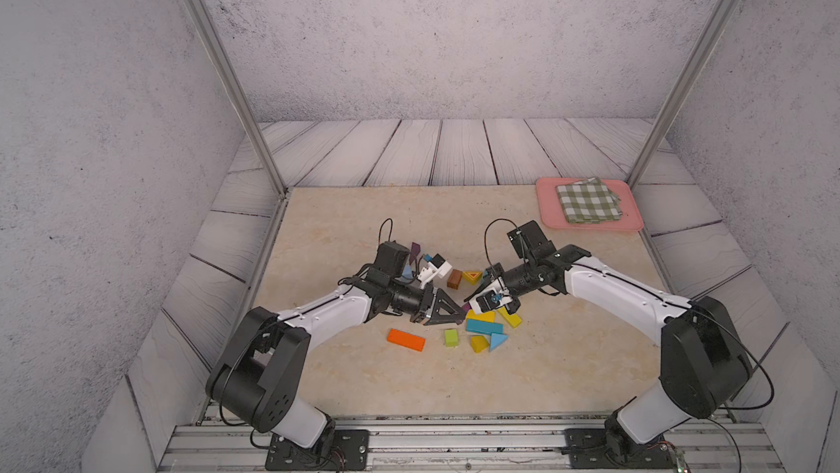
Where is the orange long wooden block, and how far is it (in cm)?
(395, 337), 91.5 cm
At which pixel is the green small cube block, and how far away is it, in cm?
(451, 337), 88.0 cm
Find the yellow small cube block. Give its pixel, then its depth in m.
(479, 344), 0.874 m
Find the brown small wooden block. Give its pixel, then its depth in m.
(454, 280), 0.995 m
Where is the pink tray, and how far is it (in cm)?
(549, 201), 119.9 cm
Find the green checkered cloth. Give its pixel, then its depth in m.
(587, 200), 1.180 m
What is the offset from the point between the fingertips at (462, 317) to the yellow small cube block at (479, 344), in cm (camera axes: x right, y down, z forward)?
4.7, 9.1, 10.1
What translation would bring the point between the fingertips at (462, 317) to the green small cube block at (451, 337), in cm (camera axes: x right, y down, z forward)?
-1.9, 7.7, 10.8
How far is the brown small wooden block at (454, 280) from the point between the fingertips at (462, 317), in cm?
22.6
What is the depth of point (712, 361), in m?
0.469
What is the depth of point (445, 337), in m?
0.877
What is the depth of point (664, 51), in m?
0.932
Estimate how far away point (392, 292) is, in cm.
71.8
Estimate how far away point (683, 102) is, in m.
0.998
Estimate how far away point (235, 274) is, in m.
1.001
